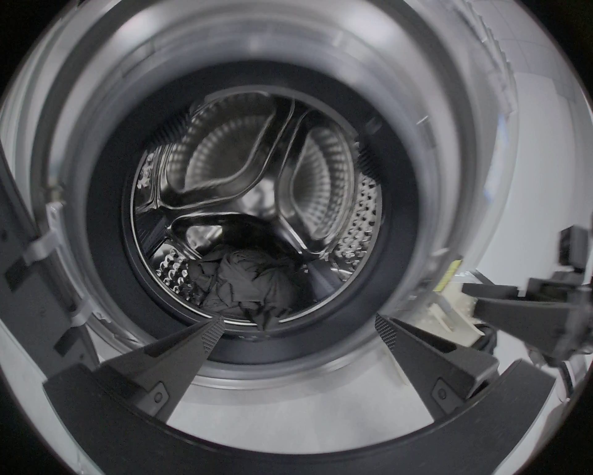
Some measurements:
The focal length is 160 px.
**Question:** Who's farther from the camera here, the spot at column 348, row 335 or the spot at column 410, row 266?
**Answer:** The spot at column 348, row 335 is farther.

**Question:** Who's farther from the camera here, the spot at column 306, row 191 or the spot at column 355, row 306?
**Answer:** The spot at column 306, row 191 is farther.

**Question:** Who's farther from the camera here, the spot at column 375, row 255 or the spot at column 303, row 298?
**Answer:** The spot at column 303, row 298 is farther.

